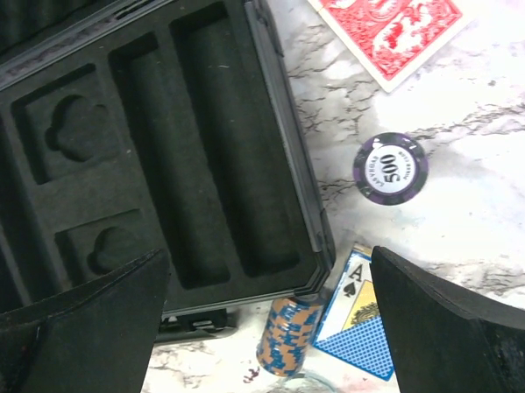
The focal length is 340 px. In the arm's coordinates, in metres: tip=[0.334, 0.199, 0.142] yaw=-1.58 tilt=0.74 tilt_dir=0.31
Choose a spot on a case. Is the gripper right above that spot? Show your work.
Case: at (151, 131)
Going straight down, the gripper lands at: (305, 225)
Error right in the image: about -0.119 m
Error up in the image: about 0.062 m
Image right, in the arm's axes = (cos(yaw), sin(yaw)) = (cos(-1.58), sin(-1.58)) = (-0.009, -1.000)
Image up, in the arm's axes = (-sin(yaw), cos(yaw)) = (1.000, -0.009)
Move = error right * image right + error up * image up = -0.119 * (-0.009, -1.000) + 0.062 * (1.000, -0.009) = (0.063, 0.118) m
Target = tip + move = (0.334, 0.199) + (0.063, 0.118) = (0.397, 0.317) m
Distance to move = sqrt(0.063^2 + 0.118^2) = 0.134 m
Lined up (within 0.02 m)? 0.134 >= 0.02, so no
